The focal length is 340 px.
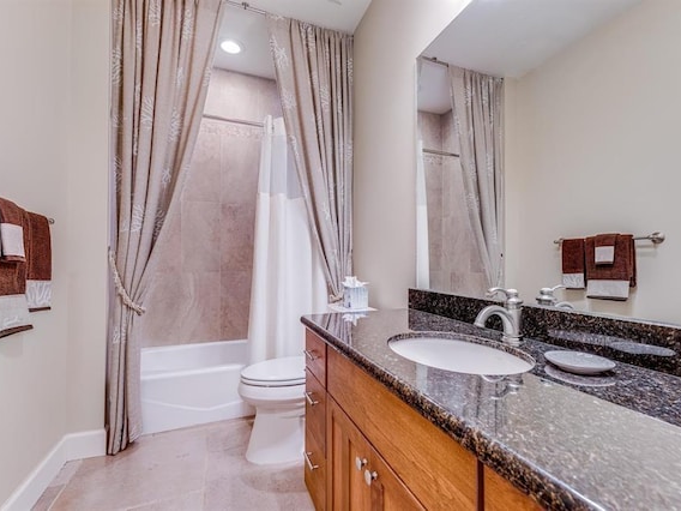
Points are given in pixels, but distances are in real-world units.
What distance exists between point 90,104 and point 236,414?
79.2 inches

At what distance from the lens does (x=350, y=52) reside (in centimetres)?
244

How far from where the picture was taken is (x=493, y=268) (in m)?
1.24

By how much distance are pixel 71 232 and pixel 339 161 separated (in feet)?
5.25

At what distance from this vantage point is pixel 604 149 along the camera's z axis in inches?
33.6

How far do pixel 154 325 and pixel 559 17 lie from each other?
2.94 meters

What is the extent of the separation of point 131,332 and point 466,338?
1.78 metres

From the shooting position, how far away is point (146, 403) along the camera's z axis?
82.1 inches

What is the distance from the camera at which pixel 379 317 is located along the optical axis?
1.44 metres

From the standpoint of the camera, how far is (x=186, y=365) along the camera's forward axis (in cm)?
267

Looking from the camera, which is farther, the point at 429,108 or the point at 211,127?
the point at 211,127

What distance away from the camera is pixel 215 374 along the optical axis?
2228 mm

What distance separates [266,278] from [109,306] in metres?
0.87

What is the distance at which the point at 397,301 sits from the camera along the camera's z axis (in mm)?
1886

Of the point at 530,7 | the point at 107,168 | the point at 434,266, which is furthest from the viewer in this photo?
the point at 107,168

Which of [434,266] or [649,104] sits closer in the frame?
[649,104]

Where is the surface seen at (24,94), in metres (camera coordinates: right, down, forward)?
(-1.31, -0.67, 1.47)

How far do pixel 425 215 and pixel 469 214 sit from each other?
287 millimetres

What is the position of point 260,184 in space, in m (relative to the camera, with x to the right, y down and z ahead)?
(-0.52, -0.47, 2.28)

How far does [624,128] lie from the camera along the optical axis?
31.7 inches

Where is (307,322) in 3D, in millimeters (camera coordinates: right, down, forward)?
(-129, 265, 1363)

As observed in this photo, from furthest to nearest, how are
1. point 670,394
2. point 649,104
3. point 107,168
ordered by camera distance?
point 107,168, point 649,104, point 670,394

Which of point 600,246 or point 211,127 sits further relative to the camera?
point 211,127
